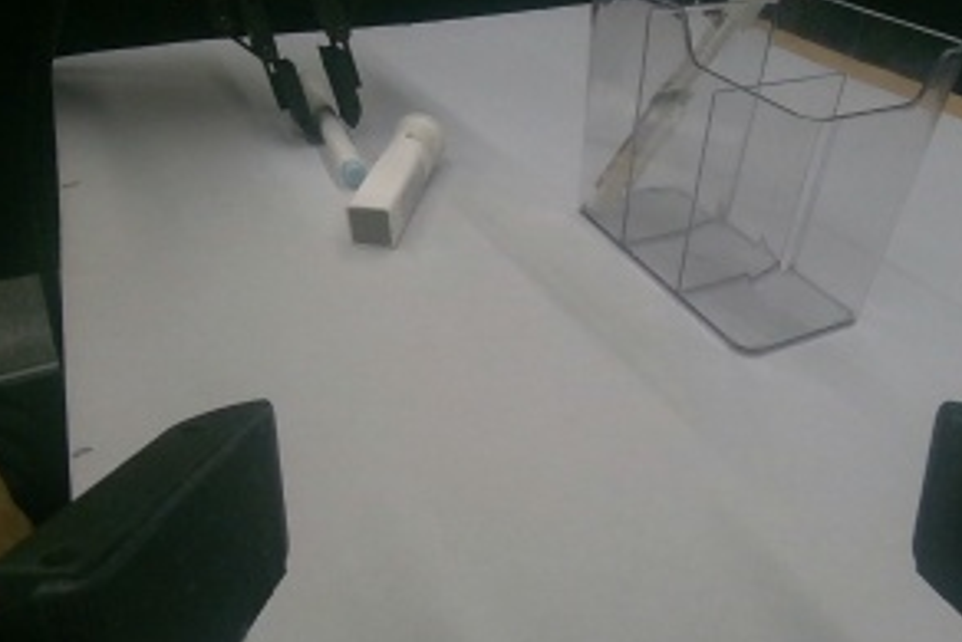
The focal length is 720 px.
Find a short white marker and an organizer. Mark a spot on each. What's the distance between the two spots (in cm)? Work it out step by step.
Short white marker: pixel (390, 192), depth ≈ 30.6 cm
Organizer: pixel (762, 139), depth ≈ 21.8 cm
Gap in the image plane ≈ 13.0 cm
Depth gap = 30.6 - 21.8 = 8.8 cm
Total distance = √(gap in the image plane² + depth gap²) = √(13.0² + 8.8²) = 15.7 cm
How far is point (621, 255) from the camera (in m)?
0.311
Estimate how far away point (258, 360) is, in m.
0.249
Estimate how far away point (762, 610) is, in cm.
18.1
